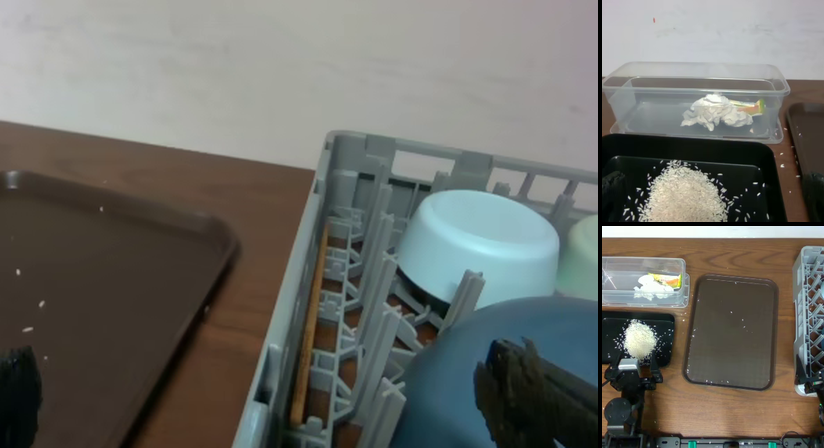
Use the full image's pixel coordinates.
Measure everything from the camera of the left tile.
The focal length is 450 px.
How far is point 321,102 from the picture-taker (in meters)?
0.581

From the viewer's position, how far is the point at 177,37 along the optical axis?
0.554 meters

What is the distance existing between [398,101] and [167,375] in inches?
17.05

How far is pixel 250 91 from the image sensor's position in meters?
0.581

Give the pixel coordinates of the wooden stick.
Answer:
[310, 322]

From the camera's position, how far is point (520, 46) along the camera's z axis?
0.534 m

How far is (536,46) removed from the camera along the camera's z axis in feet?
1.748

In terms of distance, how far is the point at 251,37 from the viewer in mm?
548

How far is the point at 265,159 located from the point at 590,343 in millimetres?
469

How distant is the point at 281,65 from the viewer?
56.1 centimetres

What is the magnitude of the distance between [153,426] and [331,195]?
0.295 metres

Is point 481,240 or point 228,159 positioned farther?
point 228,159

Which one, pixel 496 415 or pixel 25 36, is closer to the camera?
pixel 496 415

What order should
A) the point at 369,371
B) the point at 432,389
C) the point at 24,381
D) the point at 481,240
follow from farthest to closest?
the point at 481,240
the point at 369,371
the point at 432,389
the point at 24,381

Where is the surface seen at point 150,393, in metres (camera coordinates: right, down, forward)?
(-0.092, 0.105, 0.272)

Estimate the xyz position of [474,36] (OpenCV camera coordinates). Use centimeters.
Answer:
(20.0, -21.5, 53.2)

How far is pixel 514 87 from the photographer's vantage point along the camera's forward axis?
55.6cm
